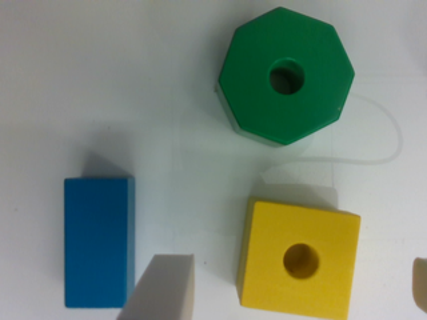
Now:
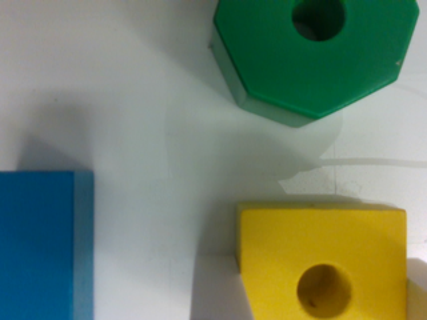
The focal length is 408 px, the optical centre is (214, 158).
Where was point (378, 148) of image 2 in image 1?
[332, 161]
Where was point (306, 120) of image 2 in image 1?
[279, 145]
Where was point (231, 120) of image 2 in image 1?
[230, 141]
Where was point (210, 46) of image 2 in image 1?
[215, 90]
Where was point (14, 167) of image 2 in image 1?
[79, 174]
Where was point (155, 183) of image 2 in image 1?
[177, 185]
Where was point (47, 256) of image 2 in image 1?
[110, 233]
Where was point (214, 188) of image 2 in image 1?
[218, 189]
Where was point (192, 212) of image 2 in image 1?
[203, 206]
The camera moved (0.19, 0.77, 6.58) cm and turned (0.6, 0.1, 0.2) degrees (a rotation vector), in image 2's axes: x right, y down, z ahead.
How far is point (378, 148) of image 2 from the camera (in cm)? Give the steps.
Same point in image 1: (332, 161)
Lens distortion: small
With the camera's turn undone = (332, 161) rotated by (-0.6, -0.1, -0.2) degrees = (331, 165)
Parallax in x = 331 - 378 = -47 px
Pixels from centre = 331 - 214 = 117 px
Depth = (focal length · move right - pixels from centre · move ahead) / parallax = (408 · 0.19 - 117 · 6.58) / (-47) = (77.52 - 769.86) / (-47) = -692.34 / (-47) = 14.7 cm
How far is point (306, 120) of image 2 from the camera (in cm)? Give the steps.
Same point in image 1: (279, 145)
Lens distortion: small
With the camera's turn undone = (279, 145) rotated by (-0.6, -0.1, -0.2) degrees = (278, 149)
Parallax in y = 149 - 120 = 29 px
Pixels from centre = 149 - 158 = -9 px
Depth = (focal length · move down - pixels from centre · move ahead) / parallax = (408 · 0.77 - (-9) · 6.58) / 29 = (314.16 - (-59.22)) / 29 = 373.38 / 29 = 12.9 cm
